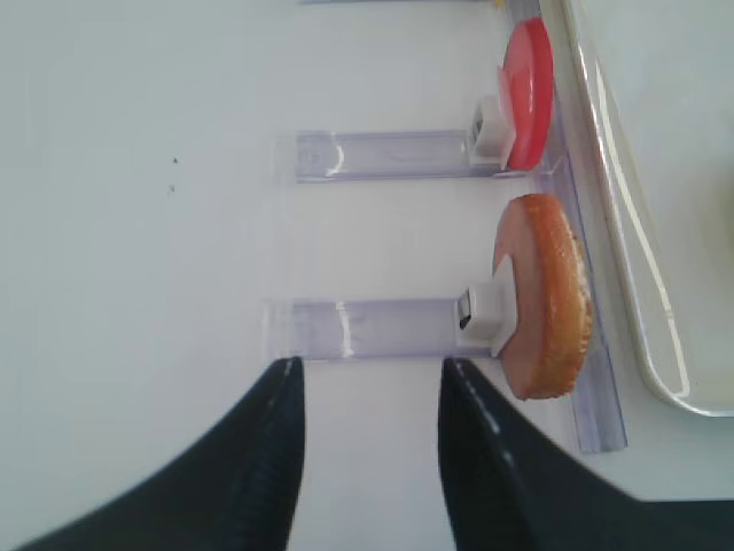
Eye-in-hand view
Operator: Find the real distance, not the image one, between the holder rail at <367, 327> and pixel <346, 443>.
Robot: 6.2 cm.
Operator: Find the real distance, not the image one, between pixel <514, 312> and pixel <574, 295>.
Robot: 4.1 cm.
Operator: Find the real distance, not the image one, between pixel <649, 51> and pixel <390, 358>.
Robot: 28.0 cm.
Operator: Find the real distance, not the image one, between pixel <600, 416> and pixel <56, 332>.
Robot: 29.7 cm.
